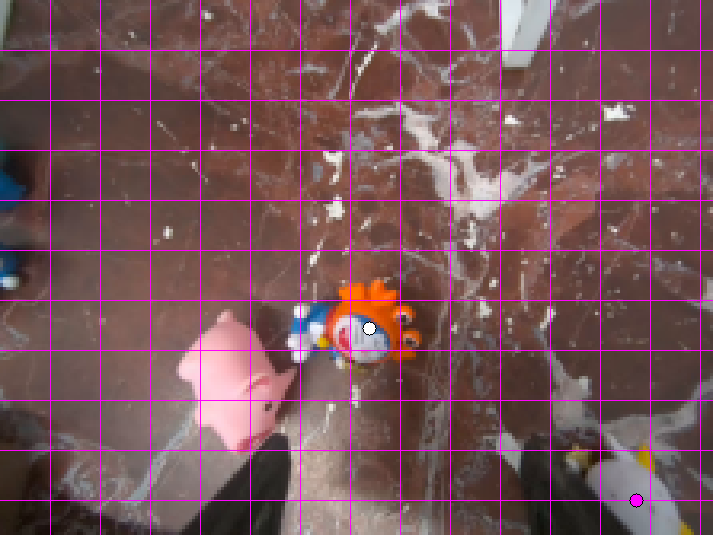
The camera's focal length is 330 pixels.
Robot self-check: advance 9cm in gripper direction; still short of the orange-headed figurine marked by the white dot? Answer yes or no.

No.

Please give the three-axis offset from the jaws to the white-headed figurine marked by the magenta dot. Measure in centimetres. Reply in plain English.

8.2cm right, 3.3cm down and 0.5cm forward.

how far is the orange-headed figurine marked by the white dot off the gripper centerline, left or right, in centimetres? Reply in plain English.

Estimate: 1.0cm left.

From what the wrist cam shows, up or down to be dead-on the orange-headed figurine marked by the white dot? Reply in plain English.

Up, toward the orange-headed figurine marked by the white dot.

